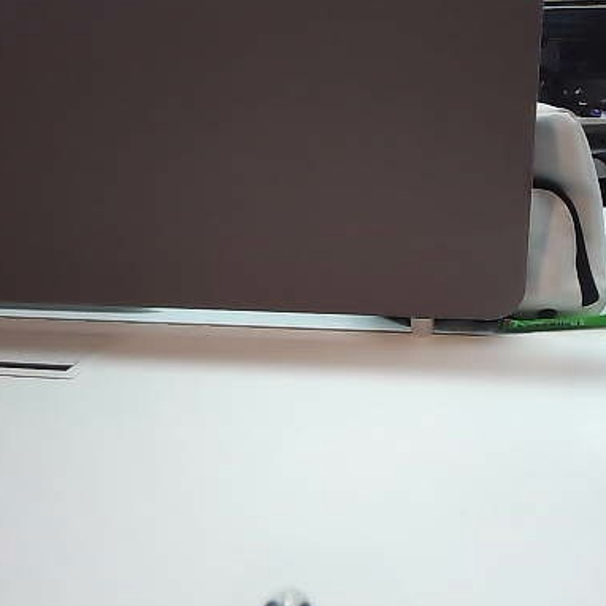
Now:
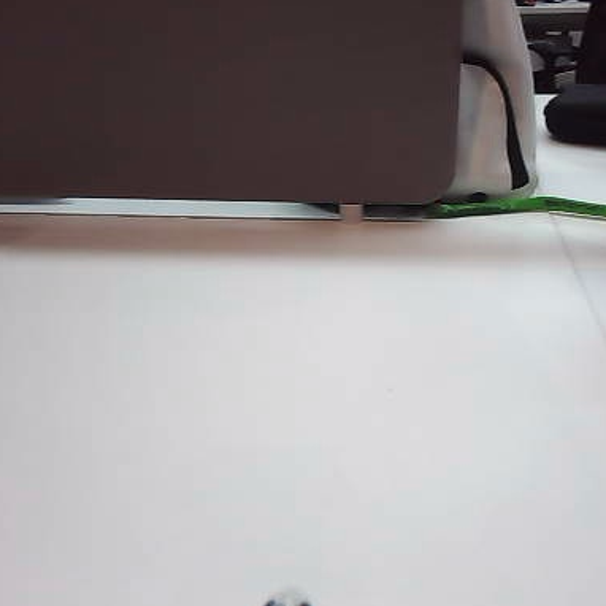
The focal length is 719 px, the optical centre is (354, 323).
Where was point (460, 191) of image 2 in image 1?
[531, 306]
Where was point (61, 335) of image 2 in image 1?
[149, 442]
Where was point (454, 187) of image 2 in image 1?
[524, 303]
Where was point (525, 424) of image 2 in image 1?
[601, 554]
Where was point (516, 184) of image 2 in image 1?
[586, 301]
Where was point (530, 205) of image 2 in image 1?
[601, 322]
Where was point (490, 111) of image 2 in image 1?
[560, 232]
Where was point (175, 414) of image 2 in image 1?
[254, 527]
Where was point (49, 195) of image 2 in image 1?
[143, 305]
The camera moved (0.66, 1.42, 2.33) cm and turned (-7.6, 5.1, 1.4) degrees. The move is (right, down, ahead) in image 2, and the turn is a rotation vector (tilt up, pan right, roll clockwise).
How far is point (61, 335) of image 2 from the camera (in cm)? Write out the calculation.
In image 1: (149, 442)
Lens distortion: small
With the camera's turn undone = (149, 442) rotated by (7.6, -5.1, -1.4) degrees = (83, 353)
Shift in x = 83 - 61 = 22 px
Pixels from centre = 83 - 354 = -271 px
Depth = (focal length * move right - pixels from centre * move ahead) / shift = (719 * 0.66 - (-271) * 2.33) / 22 = (474.54 - (-631.43)) / 22 = 1105.97 / 22 = 50.3 cm
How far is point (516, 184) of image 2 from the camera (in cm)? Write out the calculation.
In image 1: (586, 301)
Lens distortion: small
With the camera's turn undone = (586, 301) rotated by (7.6, -5.1, -1.4) degrees = (518, 201)
Shift in y = 201 - 184 = 17 px
Pixels from centre = 201 - 323 = -122 px
Depth = (focal length * move down - pixels from centre * move ahead) / shift = (719 * 1.42 - (-122) * 2.33) / 17 = (1020.98 - (-284.26)) / 17 = 1305.24 / 17 = 76.8 cm
